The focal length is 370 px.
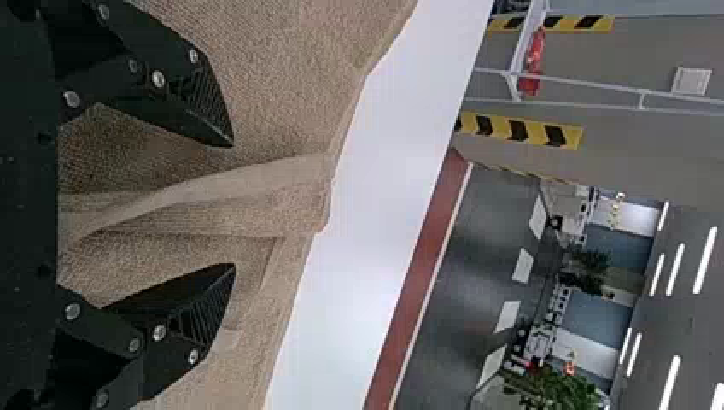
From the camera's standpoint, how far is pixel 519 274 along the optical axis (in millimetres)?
6405

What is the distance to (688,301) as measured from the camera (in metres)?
6.72

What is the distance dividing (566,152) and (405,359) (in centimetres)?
196.0

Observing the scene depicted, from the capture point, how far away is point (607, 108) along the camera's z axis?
1.72 metres

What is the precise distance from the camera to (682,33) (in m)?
1.72

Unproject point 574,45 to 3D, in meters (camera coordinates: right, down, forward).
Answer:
(1.096, -0.838, 1.947)

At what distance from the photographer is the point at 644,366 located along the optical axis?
835.1 centimetres

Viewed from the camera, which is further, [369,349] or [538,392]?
[538,392]

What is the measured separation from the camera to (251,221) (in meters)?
0.24

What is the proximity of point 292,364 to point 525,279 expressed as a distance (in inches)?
293.26

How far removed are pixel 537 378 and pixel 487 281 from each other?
4623 mm

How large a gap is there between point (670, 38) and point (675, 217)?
1052.8cm

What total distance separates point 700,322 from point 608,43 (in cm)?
635.8

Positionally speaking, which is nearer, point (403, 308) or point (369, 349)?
point (369, 349)

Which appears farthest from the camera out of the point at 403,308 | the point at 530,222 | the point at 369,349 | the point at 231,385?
the point at 530,222

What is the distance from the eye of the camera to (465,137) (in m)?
2.32

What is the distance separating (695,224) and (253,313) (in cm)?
1025.3

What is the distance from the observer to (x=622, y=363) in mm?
10799

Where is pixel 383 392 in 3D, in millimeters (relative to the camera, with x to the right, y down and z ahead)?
(119, 1421, 2781)

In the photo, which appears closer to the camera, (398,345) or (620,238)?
(398,345)

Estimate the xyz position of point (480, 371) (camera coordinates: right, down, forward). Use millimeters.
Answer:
(1769, 2630, 5769)

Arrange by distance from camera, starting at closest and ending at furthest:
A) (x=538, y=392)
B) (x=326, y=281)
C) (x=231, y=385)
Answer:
(x=231, y=385), (x=326, y=281), (x=538, y=392)

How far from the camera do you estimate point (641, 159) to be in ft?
5.82
